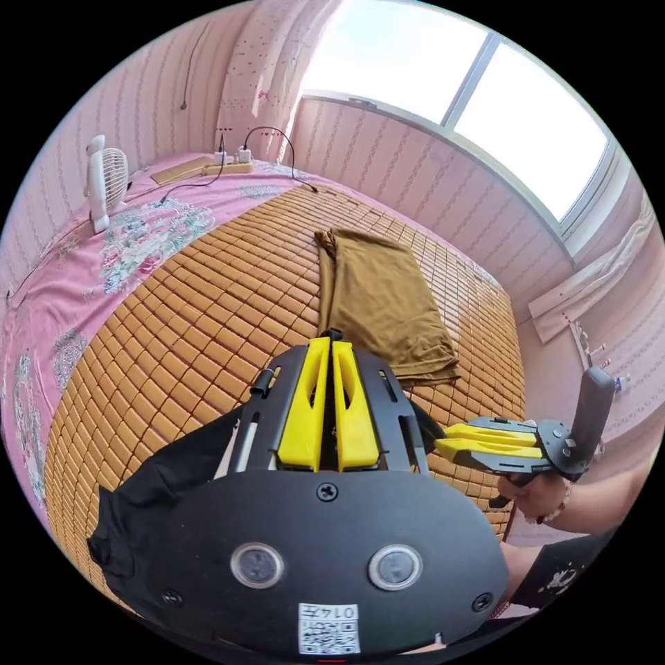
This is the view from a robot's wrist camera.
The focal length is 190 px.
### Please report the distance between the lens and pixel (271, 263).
~11.8 inches

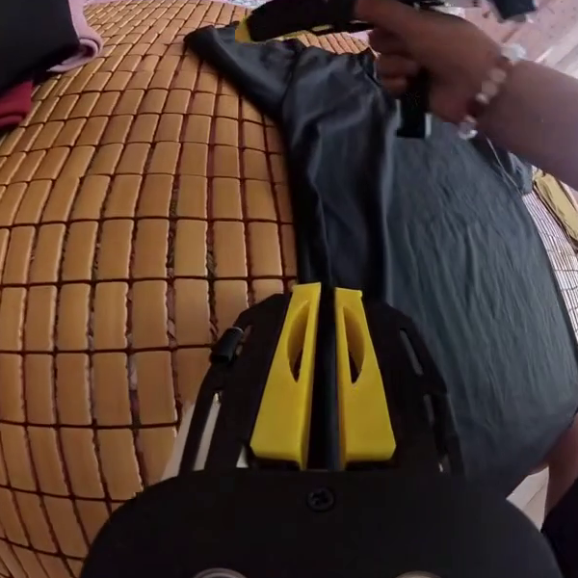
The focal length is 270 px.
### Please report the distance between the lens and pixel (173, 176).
~6.6 inches

